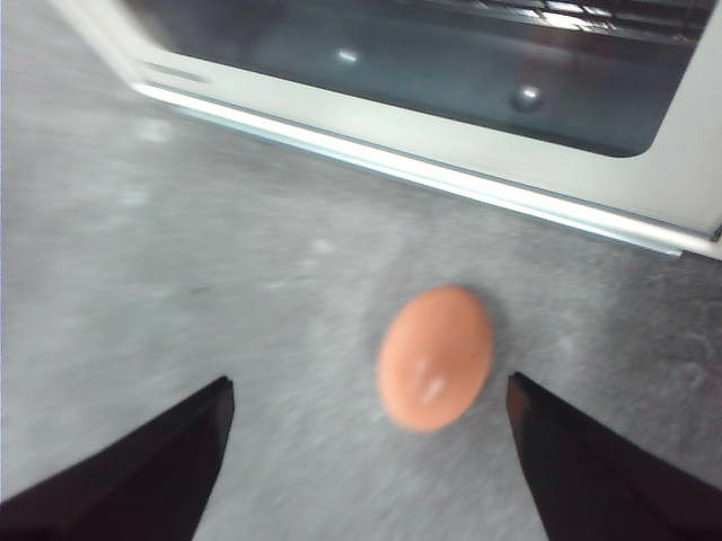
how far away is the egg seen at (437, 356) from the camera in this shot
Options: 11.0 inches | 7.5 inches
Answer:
7.5 inches
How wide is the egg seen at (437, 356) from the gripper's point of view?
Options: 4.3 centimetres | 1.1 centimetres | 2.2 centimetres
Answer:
4.3 centimetres
